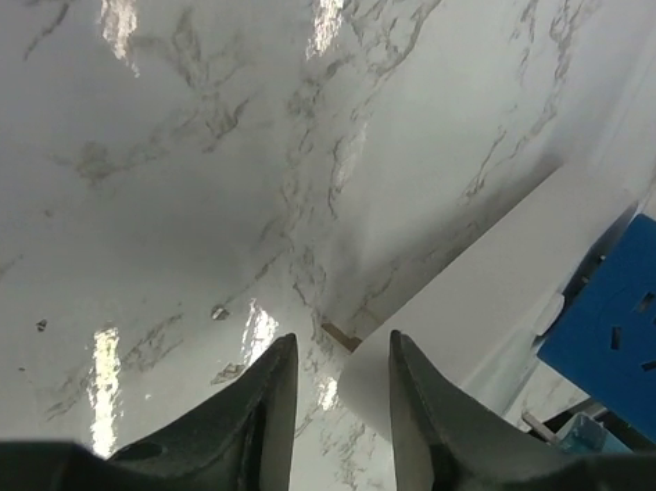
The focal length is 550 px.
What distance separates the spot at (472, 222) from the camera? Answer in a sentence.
The spot at (472, 222) sits about 20.0 centimetres away.
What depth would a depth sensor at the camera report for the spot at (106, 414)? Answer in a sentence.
The depth is 14.5 centimetres.
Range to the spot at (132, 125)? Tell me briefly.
Estimated at 11.1 centimetres.
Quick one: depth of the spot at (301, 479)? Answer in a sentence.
Its depth is about 22.5 centimetres.
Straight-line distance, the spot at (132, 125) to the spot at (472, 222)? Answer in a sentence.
My estimate is 12.9 centimetres.
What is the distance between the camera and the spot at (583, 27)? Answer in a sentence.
The spot at (583, 27) sits about 17.8 centimetres away.
